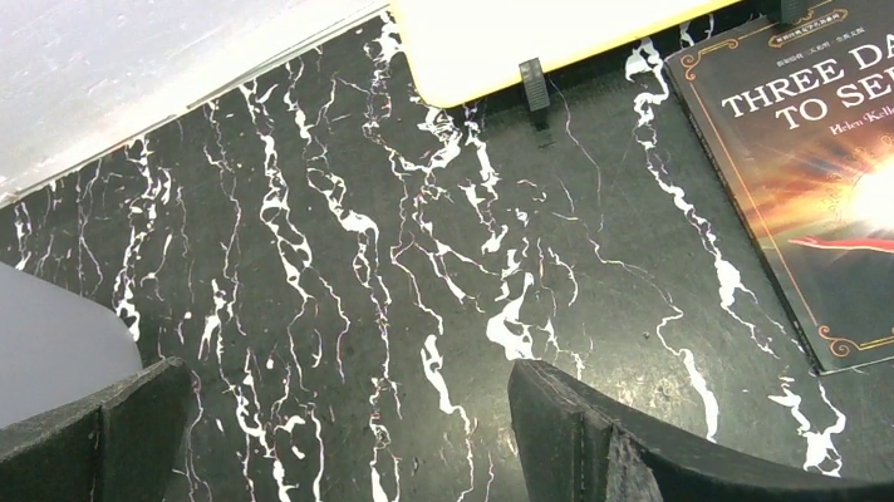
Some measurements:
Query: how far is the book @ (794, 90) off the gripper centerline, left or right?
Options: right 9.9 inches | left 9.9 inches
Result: right 9.9 inches
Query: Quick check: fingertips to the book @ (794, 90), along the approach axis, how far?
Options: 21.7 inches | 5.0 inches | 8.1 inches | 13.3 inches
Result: 8.1 inches
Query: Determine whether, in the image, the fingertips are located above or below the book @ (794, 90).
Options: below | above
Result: below
